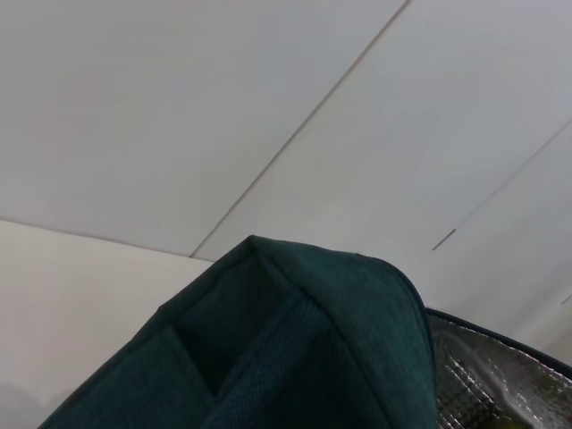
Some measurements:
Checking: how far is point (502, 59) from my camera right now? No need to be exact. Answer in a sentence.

Its depth is about 53 cm.

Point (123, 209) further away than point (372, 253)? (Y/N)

N

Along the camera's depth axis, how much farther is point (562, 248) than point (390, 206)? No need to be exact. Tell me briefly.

Approximately 40 cm.

